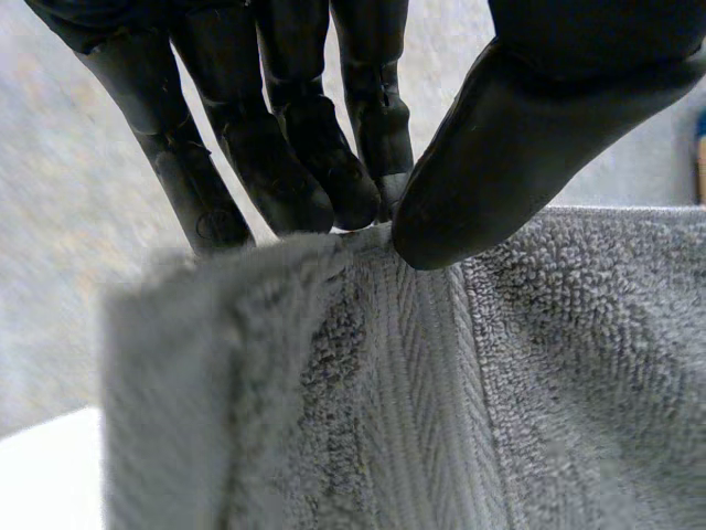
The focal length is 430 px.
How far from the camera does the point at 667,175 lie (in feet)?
3.895

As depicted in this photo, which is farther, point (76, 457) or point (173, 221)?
point (173, 221)

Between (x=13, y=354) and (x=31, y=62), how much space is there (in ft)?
1.219

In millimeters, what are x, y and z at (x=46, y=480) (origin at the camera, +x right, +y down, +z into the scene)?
(-302, 209, 423)

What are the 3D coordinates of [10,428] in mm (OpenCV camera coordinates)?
(-444, 207, 555)

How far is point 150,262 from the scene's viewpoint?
0.617 metres

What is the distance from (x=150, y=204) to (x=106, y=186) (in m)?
0.059

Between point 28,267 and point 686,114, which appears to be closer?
point 28,267

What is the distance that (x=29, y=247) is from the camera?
55.1 cm

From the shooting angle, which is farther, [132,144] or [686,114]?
[686,114]

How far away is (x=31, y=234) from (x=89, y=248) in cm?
6.7

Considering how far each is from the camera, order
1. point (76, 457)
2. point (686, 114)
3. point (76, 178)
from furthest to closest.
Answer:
point (686, 114) > point (76, 178) > point (76, 457)

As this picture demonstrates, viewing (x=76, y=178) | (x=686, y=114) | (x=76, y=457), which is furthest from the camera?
(x=686, y=114)

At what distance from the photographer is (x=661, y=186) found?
117.8 centimetres

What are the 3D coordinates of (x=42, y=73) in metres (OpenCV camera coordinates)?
(-0.396, -0.248, 0.545)

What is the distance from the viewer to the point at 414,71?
0.795 metres

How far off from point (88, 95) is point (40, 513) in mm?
490

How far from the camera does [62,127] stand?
55.8 centimetres

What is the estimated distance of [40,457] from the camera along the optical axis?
475mm

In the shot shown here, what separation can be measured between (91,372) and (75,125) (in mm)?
333

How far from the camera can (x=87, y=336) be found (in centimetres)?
58.8

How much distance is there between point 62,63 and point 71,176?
14.3 centimetres

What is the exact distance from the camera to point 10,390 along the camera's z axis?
0.552 metres
